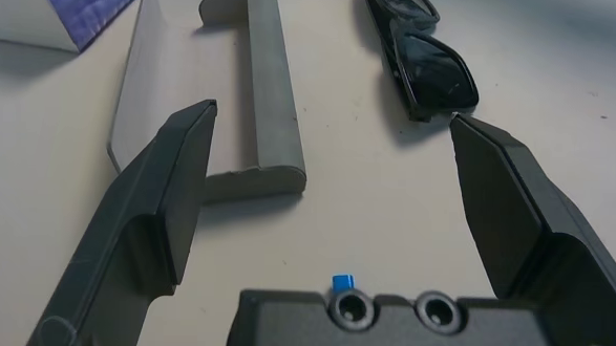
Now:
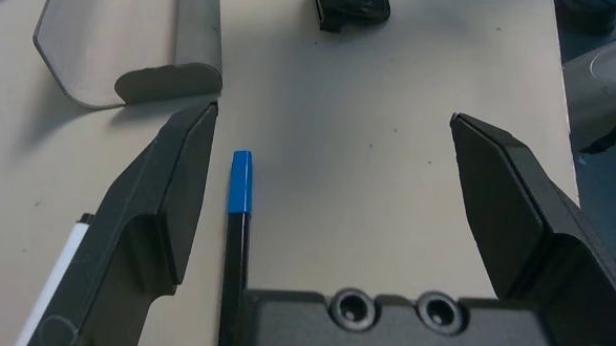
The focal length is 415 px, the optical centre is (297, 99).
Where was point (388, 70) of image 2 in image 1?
hidden
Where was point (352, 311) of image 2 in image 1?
on the gripper
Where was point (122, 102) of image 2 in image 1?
hidden
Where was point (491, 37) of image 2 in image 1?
[598, 127]
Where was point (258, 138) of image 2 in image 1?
[353, 254]
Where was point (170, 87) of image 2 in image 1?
[248, 189]
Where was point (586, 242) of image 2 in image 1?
on the gripper
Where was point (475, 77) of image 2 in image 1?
[591, 177]
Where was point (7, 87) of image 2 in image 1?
[59, 179]
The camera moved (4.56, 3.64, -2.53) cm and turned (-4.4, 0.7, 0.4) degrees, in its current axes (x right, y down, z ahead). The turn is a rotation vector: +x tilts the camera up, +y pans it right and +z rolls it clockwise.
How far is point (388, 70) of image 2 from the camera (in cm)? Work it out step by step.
Same point in image 1: hidden, so can't triangulate
Depth by eye ≈ 24.9 cm
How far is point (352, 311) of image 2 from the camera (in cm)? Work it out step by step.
Same point in image 1: it moves with the camera, so can't triangulate
Depth by eye ≈ 6.1 cm
